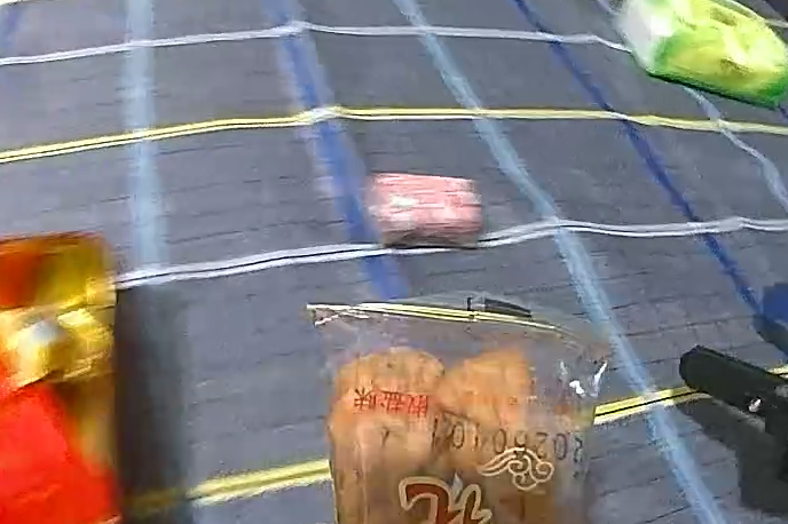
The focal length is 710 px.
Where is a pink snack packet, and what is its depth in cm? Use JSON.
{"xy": [425, 209], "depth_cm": 32.5}
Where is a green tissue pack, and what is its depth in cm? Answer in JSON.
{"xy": [708, 49], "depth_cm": 49.3}
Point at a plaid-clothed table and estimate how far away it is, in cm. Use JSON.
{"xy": [188, 141], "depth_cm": 35.4}
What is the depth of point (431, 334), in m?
0.114
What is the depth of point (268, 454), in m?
0.262
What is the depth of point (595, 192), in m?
0.402
